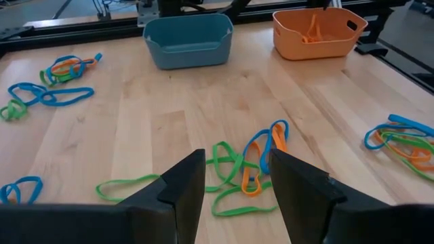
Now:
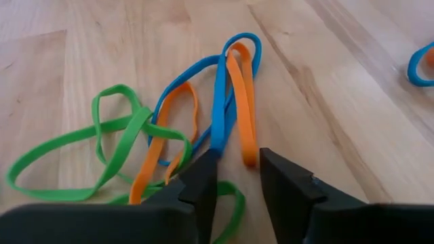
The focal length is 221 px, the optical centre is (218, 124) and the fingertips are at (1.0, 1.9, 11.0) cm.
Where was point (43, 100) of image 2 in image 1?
[181, 146]
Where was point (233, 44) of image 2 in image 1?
[275, 125]
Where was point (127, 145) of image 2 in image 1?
[234, 167]
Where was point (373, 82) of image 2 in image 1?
[347, 146]
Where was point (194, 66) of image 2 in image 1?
[256, 134]
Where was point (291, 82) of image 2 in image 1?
[304, 144]
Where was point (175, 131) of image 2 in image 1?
[255, 164]
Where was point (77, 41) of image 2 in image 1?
[191, 117]
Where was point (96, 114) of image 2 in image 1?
[215, 153]
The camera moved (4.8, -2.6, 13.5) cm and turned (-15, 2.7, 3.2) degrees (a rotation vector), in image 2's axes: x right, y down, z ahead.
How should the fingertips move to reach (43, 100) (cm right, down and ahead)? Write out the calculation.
Same point in image 1: (181, 146)
Lens distortion: small
Corrected for the turn = (181, 146) rotated by (15, -2.7, -3.2) degrees = (170, 90)
Shift in x = 170 - 43 = 127 px
Pixels from centre = 170 - 218 = -48 px
Depth = (focal length × move right - pixels from centre × move ahead) / shift = (221 × 4.8 - (-48) × 13.5) / 127 = (1060.8 - (-648)) / 127 = 1708.8 / 127 = 13.5 cm
Right of the camera ≈ -10.9 cm
Down from the camera ≈ -1.5 cm
Offset = (right, down, depth) - fingertips = (-10.9, -1.5, 13.5) - (1.0, 1.9, 11.0) = (-11.9, -3.4, 2.5) cm
Between the fingers? no
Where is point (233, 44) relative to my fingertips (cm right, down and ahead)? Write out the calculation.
Same point in image 1: (275, 125)
Lens distortion: small
Corrected for the turn = (275, 125) rotated by (15, -2.7, -3.2) degrees = (264, 63)
Shift in x = 264 - 233 = 31 px
Pixels from centre = 264 - 218 = 46 px
Depth = (focal length × move right - pixels from centre × move ahead) / shift = (221 × 4.8 - 46 × 13.5) / 31 = (1060.8 - 621) / 31 = 439.8 / 31 = 14.2 cm
Right of the camera = (x - centre x) × depth / focal length = (233 - 218) × 14.2 / 221 = 1.0 cm
Down from the camera = (y - centre y) × depth / focal length = (44 - 124) × 14.2 / 221 = -5.1 cm
Offset = (right, down, depth) - fingertips = (1.0, -5.1, 14.2) - (1.0, 1.9, 11.0) = (0.0, -7.0, 3.2) cm
Between the fingers? no
